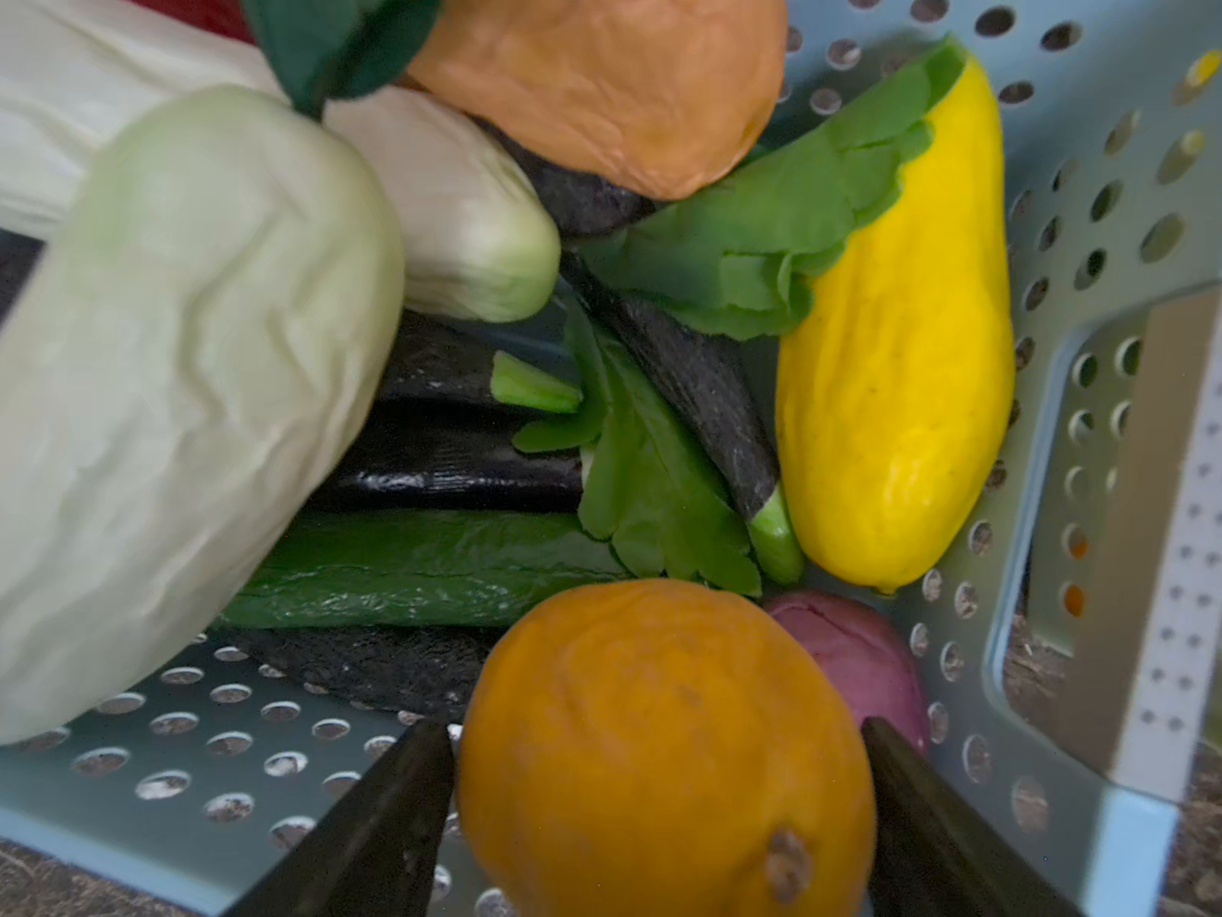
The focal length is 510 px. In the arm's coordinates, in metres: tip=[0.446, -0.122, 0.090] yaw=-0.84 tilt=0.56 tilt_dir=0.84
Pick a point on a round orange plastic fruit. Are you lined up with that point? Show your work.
Round orange plastic fruit: at (660, 794)
Where the gripper would land: (643, 756)
Offset right in the image ≈ 0.003 m
Offset up in the image ≈ 0.008 m (measured parallel to the ground, though from here the point appears below the landing spot)
Image right, in the arm's axes = (cos(yaw), sin(yaw)) = (cos(-0.84), sin(-0.84)) = (0.667, -0.745)
Image up, in the arm's axes = (-sin(yaw), cos(yaw)) = (0.745, 0.667)
Move = offset right × image right + offset up × image up = 0.003 × (0.667, -0.745) + 0.008 × (0.745, 0.667) = (0.008, 0.003) m
New position = tip + move = (0.446, -0.122) + (0.008, 0.003) = (0.454, -0.119) m
Length of the move = √(0.008² + 0.003²) = 0.009 m
Lined up (within 0.02 m)? 0.009 < 0.02, so yes
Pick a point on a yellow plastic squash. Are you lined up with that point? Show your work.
Yellow plastic squash: at (898, 358)
Where the gripper would land: (643, 756)
Offset right in the image ≈ 0.055 m
Offset up in the image ≈ 0.074 m
Image right, in the arm's axes = (cos(yaw), sin(yaw)) = (cos(-0.84), sin(-0.84)) = (0.667, -0.745)
Image up, in the arm's axes = (-sin(yaw), cos(yaw)) = (0.745, 0.667)
Move = offset right × image right + offset up × image up = 0.055 × (0.667, -0.745) + 0.074 × (0.745, 0.667) = (0.092, 0.008) m
New position = tip + move = (0.446, -0.122) + (0.092, 0.008) = (0.538, -0.114) m
Length of the move = √(0.092² + 0.008²) = 0.092 m
Lined up (within 0.02 m)? 0.092 ≥ 0.02, so no
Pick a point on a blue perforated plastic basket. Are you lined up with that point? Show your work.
Blue perforated plastic basket: at (1191, 198)
Where the gripper would land: (643, 756)
Offset right in the image ≈ 0.100 m
Offset up in the image ≈ 0.095 m
Image right, in the arm's axes = (cos(yaw), sin(yaw)) = (cos(-0.84), sin(-0.84)) = (0.667, -0.745)
Image up, in the arm's axes = (-sin(yaw), cos(yaw)) = (0.745, 0.667)
Move = offset right × image right + offset up × image up = 0.100 × (0.667, -0.745) + 0.095 × (0.745, 0.667) = (0.137, -0.011) m
New position = tip + move = (0.446, -0.122) + (0.137, -0.011) = (0.583, -0.133) m
Length of the move = √(0.137² + (-0.011)²) = 0.137 m
Lined up (within 0.02 m)? 0.137 ≥ 0.02, so no
